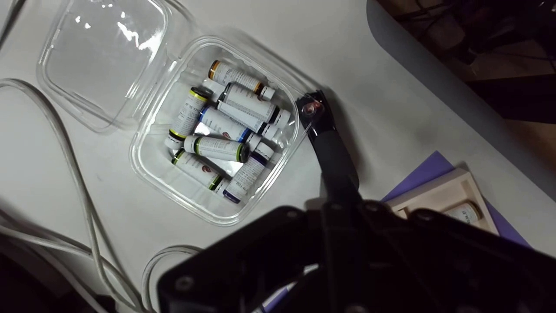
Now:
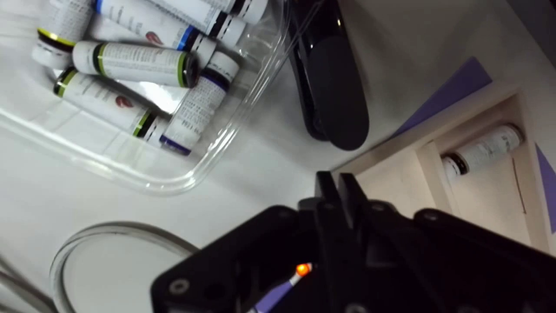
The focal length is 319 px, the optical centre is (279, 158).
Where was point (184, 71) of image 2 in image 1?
[240, 154]
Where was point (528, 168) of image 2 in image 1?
hidden
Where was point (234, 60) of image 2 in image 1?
[270, 147]
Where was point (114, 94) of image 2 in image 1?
[202, 164]
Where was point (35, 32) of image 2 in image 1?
[168, 131]
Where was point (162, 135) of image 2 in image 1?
[224, 190]
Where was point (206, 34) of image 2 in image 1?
[256, 132]
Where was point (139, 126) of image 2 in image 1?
[212, 183]
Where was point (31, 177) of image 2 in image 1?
[148, 209]
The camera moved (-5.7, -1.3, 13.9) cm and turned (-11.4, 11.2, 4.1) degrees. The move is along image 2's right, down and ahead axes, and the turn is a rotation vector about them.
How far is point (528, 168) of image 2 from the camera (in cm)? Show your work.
Match in image 1: hidden, so can't triangulate
Estimated depth ≈ 30.5 cm
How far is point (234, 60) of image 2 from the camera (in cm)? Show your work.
Match in image 1: (270, 147)
Lens distortion: small
Without the rotation = (270, 147) rotated by (11.4, -11.2, -4.1) degrees = (202, 84)
Disparity in x = 202 - 234 = -32 px
Pixels from centre = 202 - 279 = -77 px
Depth = (focal length × move right - pixels from centre × move ahead) / disparity = (319 × (-5.7) - (-77) × 13.9) / (-32) = (-1818.3 - (-1070.3)) / (-32) = -748 / (-32) = 23.4 cm
